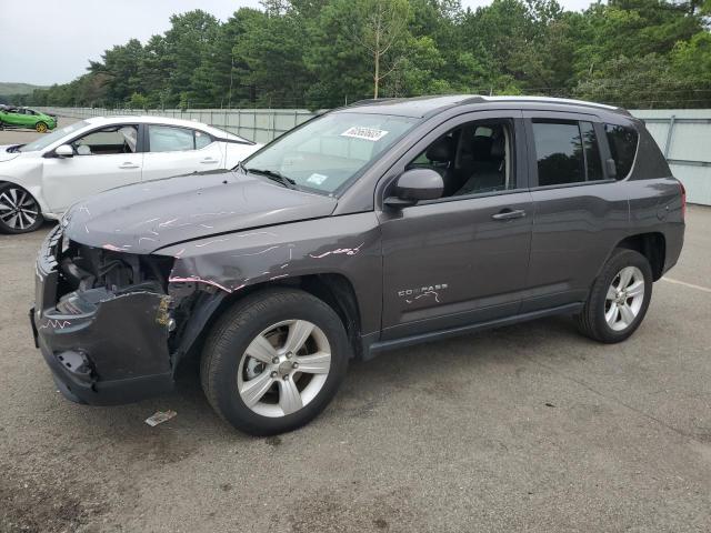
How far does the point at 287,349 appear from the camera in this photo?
3.05 meters

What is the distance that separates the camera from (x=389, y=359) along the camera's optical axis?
13.8 ft

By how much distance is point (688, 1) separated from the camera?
37.0m

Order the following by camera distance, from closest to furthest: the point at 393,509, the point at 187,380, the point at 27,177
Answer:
the point at 393,509 < the point at 187,380 < the point at 27,177

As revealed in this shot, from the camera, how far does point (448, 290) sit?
356cm

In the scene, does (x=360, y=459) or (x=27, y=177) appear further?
(x=27, y=177)

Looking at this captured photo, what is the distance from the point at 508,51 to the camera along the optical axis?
63406 mm

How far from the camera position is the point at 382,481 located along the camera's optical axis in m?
2.78

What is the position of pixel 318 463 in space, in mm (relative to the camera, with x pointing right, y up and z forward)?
(-181, -961, 2900)

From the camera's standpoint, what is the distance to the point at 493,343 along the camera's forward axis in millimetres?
4574

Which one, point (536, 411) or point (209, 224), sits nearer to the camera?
point (209, 224)

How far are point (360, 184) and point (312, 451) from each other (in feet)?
4.68

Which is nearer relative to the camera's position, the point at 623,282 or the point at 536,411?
the point at 536,411

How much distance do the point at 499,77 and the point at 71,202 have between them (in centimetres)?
5327

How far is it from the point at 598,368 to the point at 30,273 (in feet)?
17.3

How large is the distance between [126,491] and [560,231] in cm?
300

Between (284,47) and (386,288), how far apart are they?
178ft

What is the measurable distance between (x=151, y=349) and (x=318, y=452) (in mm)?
971

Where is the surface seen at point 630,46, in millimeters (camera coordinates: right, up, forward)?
(18258, 14644, 39500)

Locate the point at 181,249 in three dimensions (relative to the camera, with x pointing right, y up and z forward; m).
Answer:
(-0.80, 0.08, 2.74)

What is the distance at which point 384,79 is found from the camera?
43875mm

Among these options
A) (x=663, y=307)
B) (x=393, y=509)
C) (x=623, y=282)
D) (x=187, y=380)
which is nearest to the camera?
(x=393, y=509)

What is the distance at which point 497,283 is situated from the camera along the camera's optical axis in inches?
149
